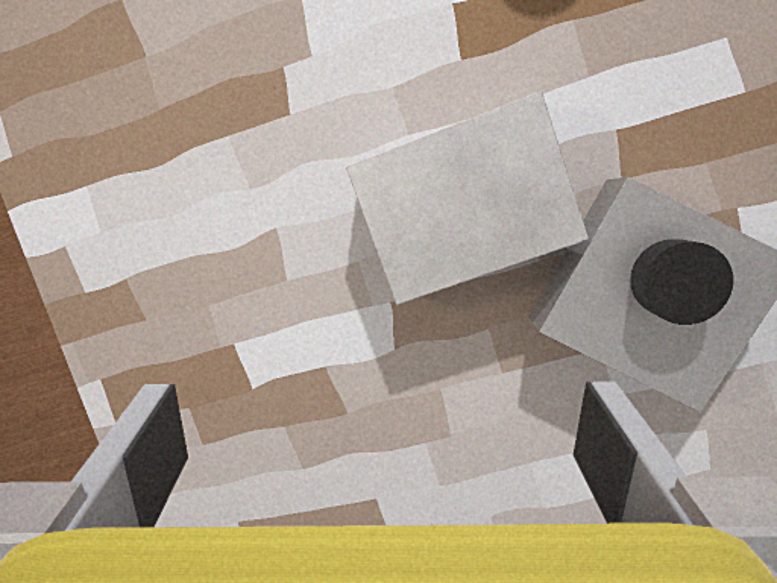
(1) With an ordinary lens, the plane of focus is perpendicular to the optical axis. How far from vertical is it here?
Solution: 78 degrees
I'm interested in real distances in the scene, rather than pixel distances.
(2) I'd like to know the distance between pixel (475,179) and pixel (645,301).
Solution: 136 millimetres
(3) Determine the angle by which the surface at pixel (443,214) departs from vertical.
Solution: 90 degrees
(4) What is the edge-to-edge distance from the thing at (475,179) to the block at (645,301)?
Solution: 4 millimetres
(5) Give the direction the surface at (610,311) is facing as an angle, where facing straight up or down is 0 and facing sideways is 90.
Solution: 0 degrees
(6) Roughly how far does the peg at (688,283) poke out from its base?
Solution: 26 millimetres
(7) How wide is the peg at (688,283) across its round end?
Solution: 54 millimetres
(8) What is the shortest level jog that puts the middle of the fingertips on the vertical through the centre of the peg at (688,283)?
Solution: 169 millimetres
